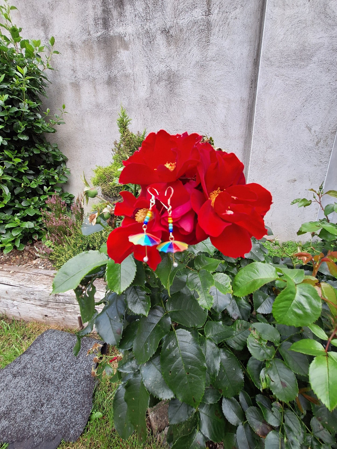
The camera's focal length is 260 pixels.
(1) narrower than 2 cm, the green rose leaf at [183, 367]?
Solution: nope
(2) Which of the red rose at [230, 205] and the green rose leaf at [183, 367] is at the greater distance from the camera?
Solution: It's the green rose leaf.
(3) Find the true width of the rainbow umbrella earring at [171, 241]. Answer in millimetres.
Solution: Around 20 mm, I'd say.
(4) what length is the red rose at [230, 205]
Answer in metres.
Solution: Around 0.083 m long.
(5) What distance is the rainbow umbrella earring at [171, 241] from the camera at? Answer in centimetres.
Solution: Roughly 17.7 cm from the viewpoint.
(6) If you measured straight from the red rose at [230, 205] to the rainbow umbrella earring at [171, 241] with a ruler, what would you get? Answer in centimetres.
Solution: About 5.5 cm, straight-line.
